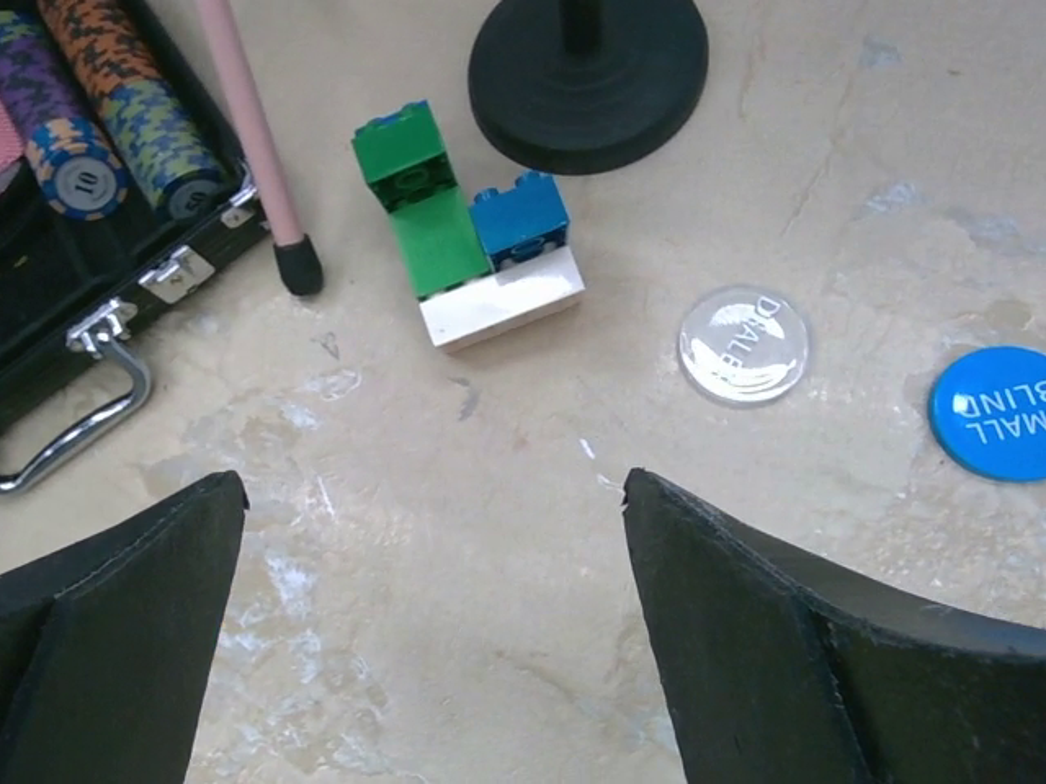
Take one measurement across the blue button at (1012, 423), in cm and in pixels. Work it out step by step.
Real span: about 4.9 cm
Edges: (1012, 347), (1012, 481)
Span in the image = 481 - 347 = 134 px
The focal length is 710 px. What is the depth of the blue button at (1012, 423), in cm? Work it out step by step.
Distance from the camera = focal length * real span / span in the image = 710 * 4.9 / 134 = 26.0 cm
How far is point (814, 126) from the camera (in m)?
0.30
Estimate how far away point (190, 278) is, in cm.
32.6
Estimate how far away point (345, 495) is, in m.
0.31
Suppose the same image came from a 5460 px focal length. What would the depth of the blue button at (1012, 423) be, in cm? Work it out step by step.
Distance from the camera = focal length * real span / span in the image = 5460 * 4.9 / 134 = 199.7 cm
